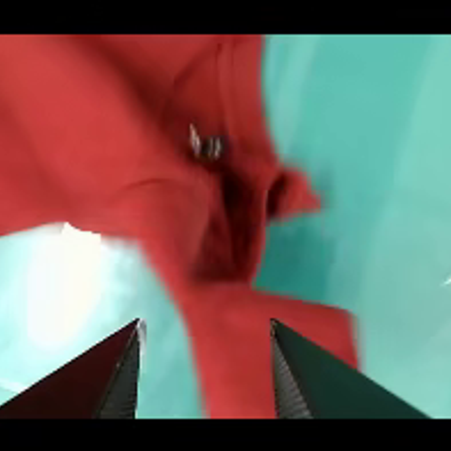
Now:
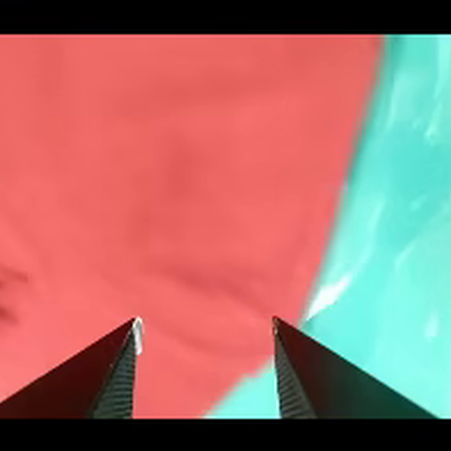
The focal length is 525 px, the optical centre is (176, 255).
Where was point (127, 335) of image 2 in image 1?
on the gripper
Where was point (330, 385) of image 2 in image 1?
on the gripper
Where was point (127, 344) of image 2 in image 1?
on the gripper
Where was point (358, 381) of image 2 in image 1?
on the gripper
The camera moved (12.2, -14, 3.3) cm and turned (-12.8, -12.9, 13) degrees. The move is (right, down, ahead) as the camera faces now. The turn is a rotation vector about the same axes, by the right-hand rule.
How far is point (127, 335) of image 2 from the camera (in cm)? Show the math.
Same point in image 1: it moves with the camera, so can't triangulate
Depth ≈ 15.3 cm
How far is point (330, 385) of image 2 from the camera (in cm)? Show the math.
Same point in image 1: it moves with the camera, so can't triangulate
Depth ≈ 11.9 cm
